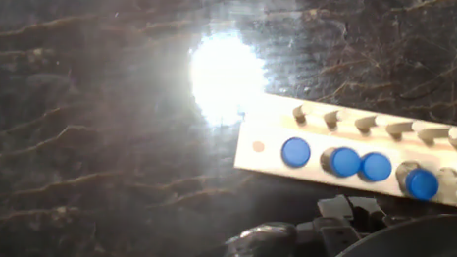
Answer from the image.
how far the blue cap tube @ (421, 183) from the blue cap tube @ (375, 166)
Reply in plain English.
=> My estimate is 1.3 in.
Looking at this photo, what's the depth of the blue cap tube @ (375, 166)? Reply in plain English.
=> 12.0 in.
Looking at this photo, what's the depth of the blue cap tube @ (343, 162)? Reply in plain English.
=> I'd say 12.1 in.
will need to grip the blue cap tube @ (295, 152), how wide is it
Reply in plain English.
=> Around 0.8 in, I'd say.
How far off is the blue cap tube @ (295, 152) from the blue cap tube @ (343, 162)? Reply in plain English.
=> ~1.3 in
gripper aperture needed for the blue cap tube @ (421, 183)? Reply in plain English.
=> Probably around 0.9 in.
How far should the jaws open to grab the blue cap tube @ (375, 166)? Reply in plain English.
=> About 0.8 in.
